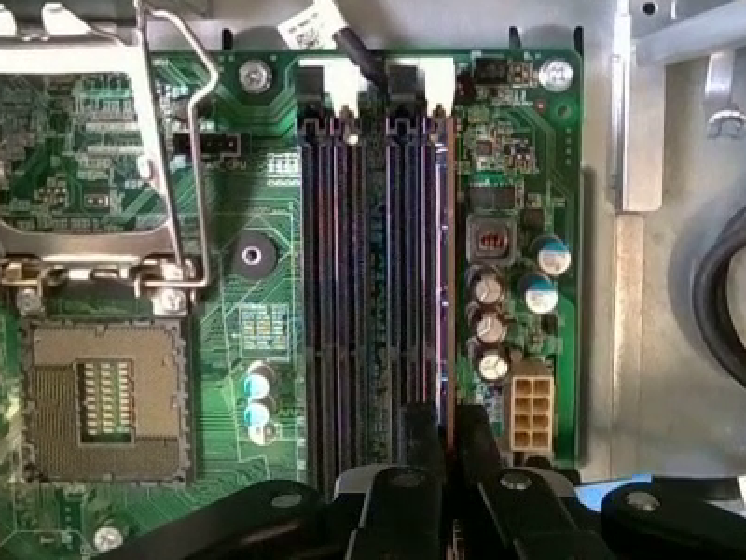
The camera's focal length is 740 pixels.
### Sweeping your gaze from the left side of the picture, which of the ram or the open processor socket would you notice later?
the ram

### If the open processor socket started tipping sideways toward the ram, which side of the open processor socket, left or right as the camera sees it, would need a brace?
right

